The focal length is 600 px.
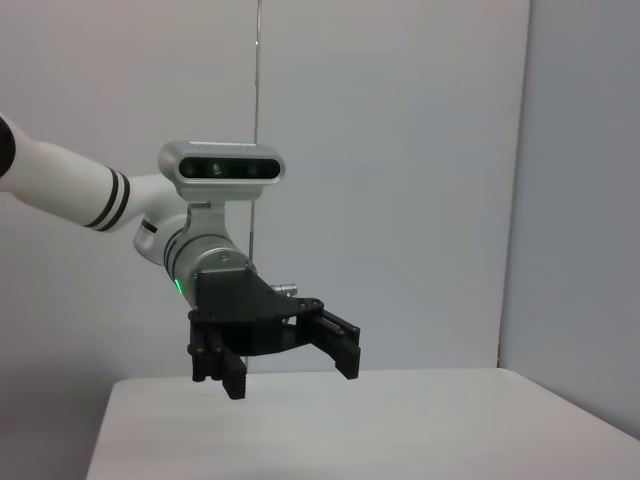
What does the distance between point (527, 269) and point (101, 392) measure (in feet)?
2.06

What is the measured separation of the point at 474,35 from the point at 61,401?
755mm

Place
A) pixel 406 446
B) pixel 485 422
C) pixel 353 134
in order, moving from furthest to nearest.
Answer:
pixel 353 134, pixel 485 422, pixel 406 446

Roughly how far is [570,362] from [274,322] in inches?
22.35

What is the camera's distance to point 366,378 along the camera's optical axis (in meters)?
0.88

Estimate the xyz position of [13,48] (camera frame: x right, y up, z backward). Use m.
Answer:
(-0.374, 0.230, -0.728)

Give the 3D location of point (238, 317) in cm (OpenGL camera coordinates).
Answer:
(-5.9, -5.1, -40.5)

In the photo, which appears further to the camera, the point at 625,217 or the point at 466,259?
the point at 466,259

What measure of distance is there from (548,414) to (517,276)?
22.8cm

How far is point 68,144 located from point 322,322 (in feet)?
1.63

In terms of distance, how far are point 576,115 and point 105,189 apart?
0.61 meters

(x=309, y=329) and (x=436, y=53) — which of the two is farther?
(x=436, y=53)

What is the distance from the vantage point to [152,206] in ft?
1.77

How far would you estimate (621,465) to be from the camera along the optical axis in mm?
639

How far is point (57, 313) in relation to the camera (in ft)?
2.56

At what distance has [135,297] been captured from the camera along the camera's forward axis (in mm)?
803

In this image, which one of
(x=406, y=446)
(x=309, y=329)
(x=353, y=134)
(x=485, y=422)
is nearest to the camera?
(x=309, y=329)

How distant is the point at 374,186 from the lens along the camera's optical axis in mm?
873

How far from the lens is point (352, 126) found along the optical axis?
2.792 ft

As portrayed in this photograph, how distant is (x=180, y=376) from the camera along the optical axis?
83.2 cm

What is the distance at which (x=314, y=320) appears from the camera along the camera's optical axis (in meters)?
0.43

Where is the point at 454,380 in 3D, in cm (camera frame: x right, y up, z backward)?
(18.7, -20.4, -89.0)

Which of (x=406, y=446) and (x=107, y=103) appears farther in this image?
(x=107, y=103)
